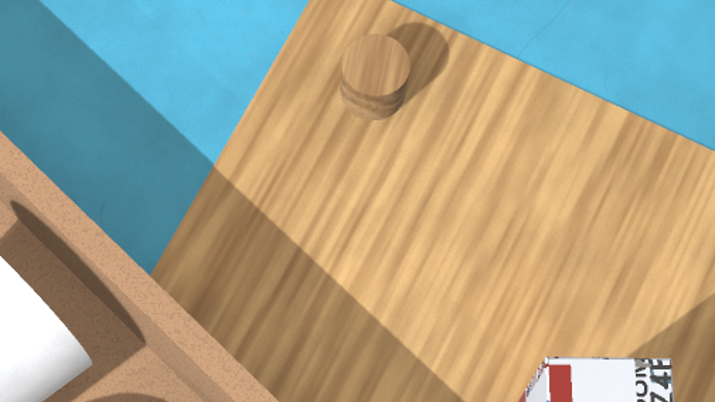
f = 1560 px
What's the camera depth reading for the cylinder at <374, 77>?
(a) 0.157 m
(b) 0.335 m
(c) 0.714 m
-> c
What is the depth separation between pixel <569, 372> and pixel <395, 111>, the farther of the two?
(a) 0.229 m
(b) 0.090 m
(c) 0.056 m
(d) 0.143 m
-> a
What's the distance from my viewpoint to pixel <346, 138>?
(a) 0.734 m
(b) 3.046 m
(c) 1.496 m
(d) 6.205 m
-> a
